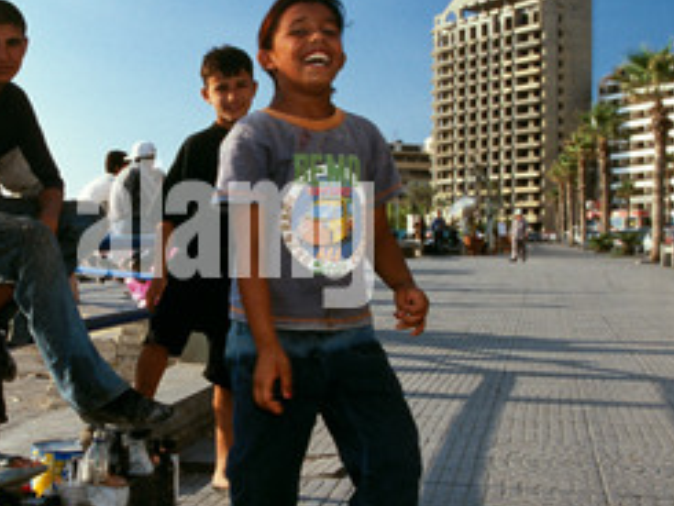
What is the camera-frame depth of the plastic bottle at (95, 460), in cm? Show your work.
Edges: (98, 430), (93, 484)
Physical size across the line of sight ≈ 19.4 cm
Apparent size = √((98 - 93)² + (484 - 430)²) = 54 px
Focal length ≈ 910 px
Distance from the camera = focal length × physical size / apparent size = 910 × 19.4 / 54 = 326.9 cm
